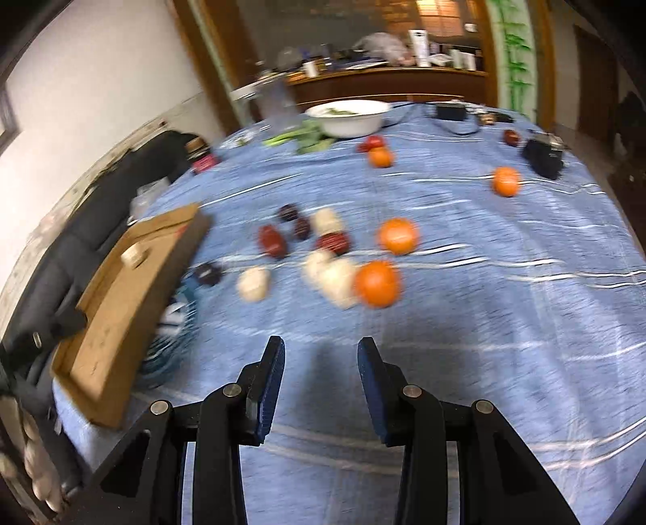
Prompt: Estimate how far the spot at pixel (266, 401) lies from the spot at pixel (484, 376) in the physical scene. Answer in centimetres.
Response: 13.6cm.

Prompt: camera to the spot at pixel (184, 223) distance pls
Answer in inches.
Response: 13.5in.

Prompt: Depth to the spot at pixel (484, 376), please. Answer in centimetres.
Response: 12.6cm.

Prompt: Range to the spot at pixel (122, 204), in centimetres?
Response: 90.7cm.

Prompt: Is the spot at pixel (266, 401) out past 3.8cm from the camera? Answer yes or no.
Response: Yes.

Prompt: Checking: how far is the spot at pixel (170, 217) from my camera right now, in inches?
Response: 13.3in.

